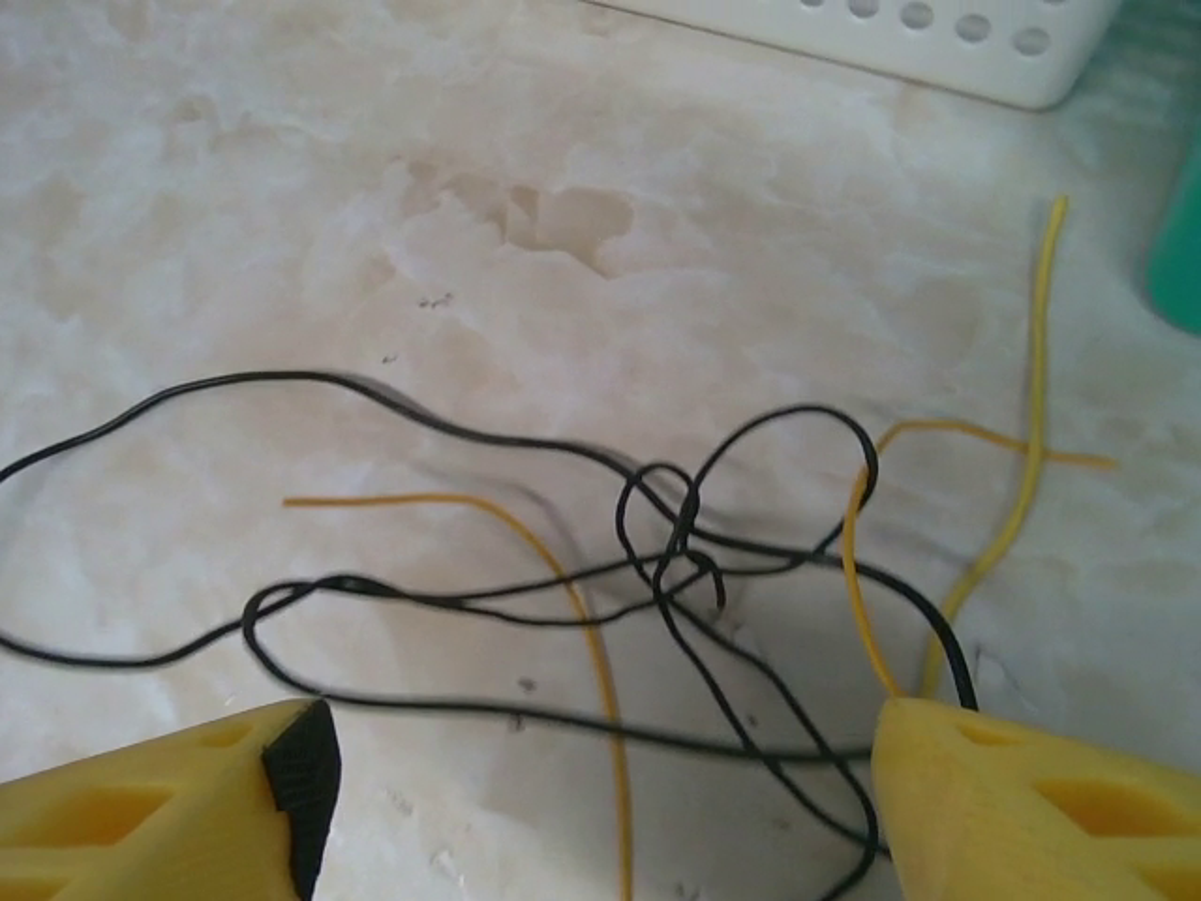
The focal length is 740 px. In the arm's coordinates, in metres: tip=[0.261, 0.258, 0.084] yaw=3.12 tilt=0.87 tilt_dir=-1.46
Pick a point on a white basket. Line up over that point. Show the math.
White basket: pixel (1010, 51)
Where the gripper would land: (657, 753)
Gap right in the picture: about 0.101 m
Gap up in the picture: about 0.167 m
Picture right, in the arm's axes = (cos(yaw), sin(yaw)) = (cos(3.12), sin(3.12)) = (-1.000, 0.022)
Picture up, in the arm's axes = (-sin(yaw), cos(yaw)) = (-0.022, -1.000)
Move = gap right * picture right + gap up * picture up = 0.101 * (-1.000, 0.022) + 0.167 * (-0.022, -1.000) = (-0.105, -0.165) m
Goal = tip + move = (0.261, 0.258) + (-0.105, -0.165) = (0.156, 0.093) m
Distance to move = sqrt((-0.105)^2 + (-0.165)^2) = 0.196 m
Lined up before moving (within 0.02 m)? 0.196 >= 0.02, so no
